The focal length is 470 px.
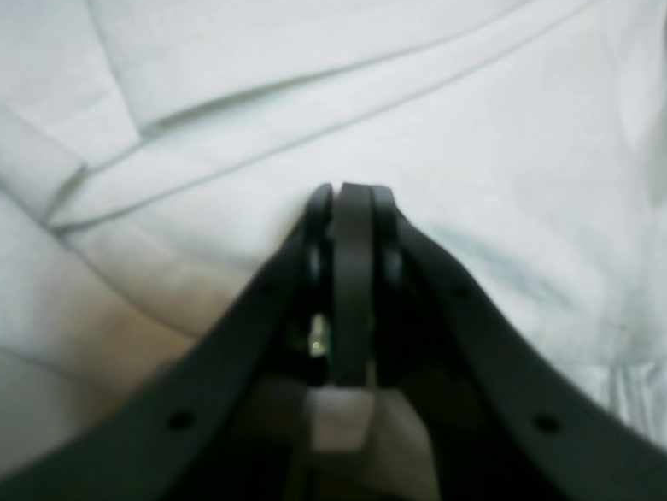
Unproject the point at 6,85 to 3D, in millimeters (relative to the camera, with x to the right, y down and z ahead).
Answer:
(-77, -39, 116)

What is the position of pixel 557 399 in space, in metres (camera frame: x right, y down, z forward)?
(0.030, 0.020, 0.060)

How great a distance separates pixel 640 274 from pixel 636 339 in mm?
18

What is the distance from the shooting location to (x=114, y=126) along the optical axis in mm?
117

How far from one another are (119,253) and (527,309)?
0.339 ft

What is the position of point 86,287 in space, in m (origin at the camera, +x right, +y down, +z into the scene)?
(-0.058, 0.009, 0.114)

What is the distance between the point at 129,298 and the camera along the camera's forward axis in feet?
0.376

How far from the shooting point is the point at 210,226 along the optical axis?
11.7 centimetres

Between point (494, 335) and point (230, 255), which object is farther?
point (230, 255)

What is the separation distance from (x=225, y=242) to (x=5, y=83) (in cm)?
6.4

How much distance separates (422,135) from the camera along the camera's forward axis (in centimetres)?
12.4

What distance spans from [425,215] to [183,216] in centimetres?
6.1

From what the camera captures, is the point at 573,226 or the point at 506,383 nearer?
the point at 506,383

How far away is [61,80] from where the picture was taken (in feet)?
0.382

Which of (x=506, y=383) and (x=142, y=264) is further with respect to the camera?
(x=142, y=264)

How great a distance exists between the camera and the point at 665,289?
4.75 inches

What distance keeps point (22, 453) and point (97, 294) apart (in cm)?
4.5

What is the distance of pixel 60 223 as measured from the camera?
113 millimetres

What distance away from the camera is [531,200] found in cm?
12.3

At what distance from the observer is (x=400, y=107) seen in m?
0.124

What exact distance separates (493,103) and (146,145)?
0.296 ft
